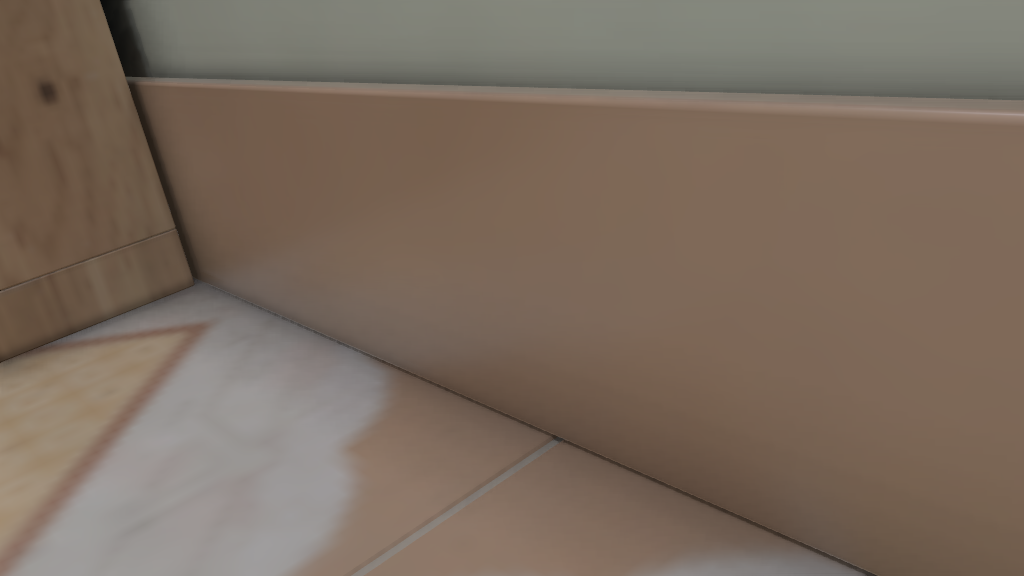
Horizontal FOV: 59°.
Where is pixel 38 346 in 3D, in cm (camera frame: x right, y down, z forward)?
(-21.0, 2.6, 40.6)

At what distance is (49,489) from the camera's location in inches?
11.31

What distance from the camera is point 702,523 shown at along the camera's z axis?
21.7 cm

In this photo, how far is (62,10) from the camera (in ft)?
1.273

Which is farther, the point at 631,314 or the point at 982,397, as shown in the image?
the point at 631,314

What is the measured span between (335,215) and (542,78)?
4.58 inches

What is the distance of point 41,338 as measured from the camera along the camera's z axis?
40.6 cm

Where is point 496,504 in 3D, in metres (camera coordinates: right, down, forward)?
(-0.004, 0.056, 0.238)

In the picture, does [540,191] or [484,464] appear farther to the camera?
[484,464]

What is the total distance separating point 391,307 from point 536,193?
99 mm

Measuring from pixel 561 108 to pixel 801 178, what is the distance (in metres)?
0.062

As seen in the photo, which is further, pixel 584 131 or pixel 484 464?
pixel 484 464

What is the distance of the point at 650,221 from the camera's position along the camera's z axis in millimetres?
200

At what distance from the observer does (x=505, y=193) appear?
0.774 feet

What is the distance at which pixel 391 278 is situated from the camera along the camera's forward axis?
0.300m

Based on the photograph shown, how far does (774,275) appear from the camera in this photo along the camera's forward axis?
0.180m

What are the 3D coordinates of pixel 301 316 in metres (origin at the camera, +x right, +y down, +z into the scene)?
(-0.085, 0.012, 0.370)

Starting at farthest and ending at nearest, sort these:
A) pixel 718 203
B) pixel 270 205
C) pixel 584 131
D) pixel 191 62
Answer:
pixel 191 62, pixel 270 205, pixel 584 131, pixel 718 203

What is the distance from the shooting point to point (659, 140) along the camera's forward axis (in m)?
0.189

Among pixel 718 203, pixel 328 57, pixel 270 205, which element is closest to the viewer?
pixel 718 203

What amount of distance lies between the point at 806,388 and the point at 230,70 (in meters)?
0.260

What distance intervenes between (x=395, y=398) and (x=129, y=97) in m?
0.212
